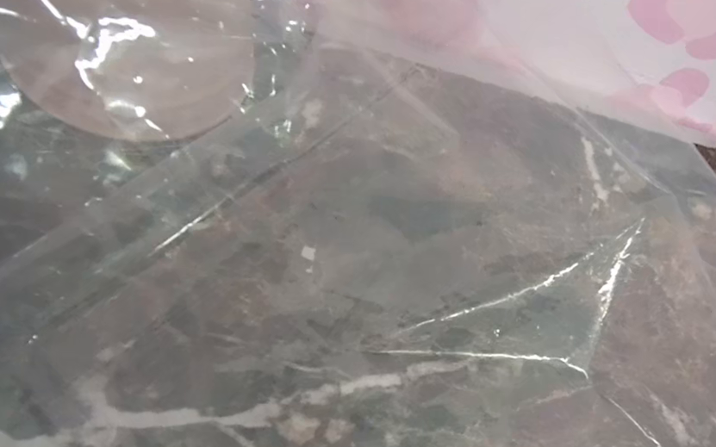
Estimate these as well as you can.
Please report the distance between the lens and the point at (x=613, y=32).
A. 8.9 cm
B. 17.2 cm
C. 4.7 cm
D. 32.9 cm
D.

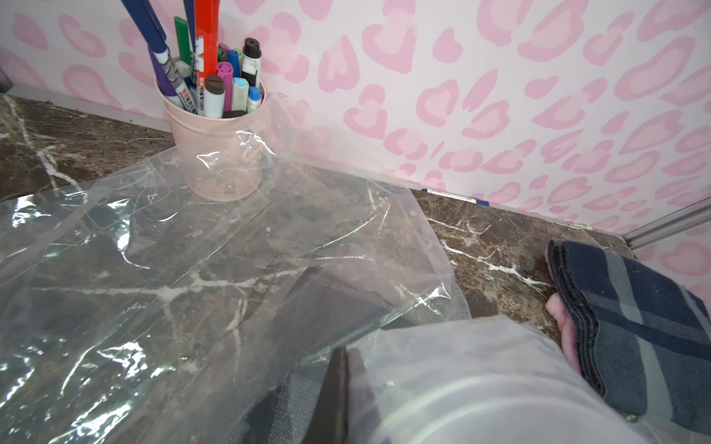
Please report the distance between the lens and the point at (x=417, y=208).
A. 71.7 cm
B. 23.4 cm
C. 41.0 cm
D. 13.4 cm
C.

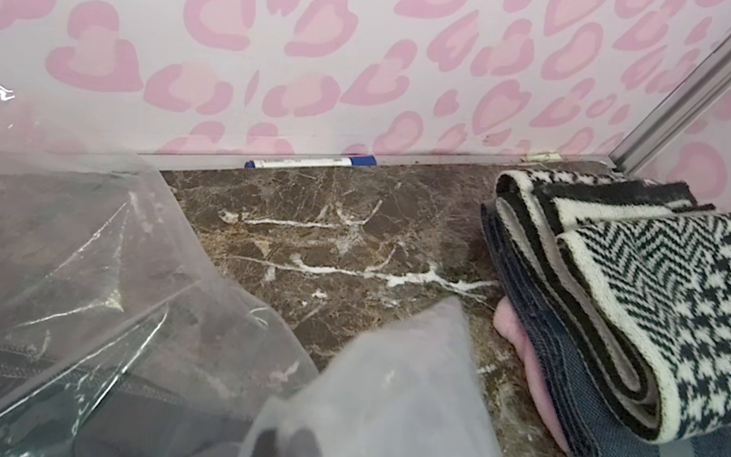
Please report the distance between the lens and the point at (x=529, y=191).
A. 96.3 cm
B. 190.0 cm
C. 48.8 cm
C.

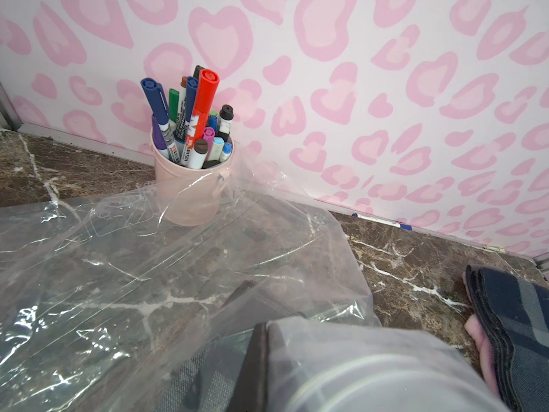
Please report the distance between the lens and the point at (x=406, y=187).
A. 76.7 cm
B. 45.6 cm
B.

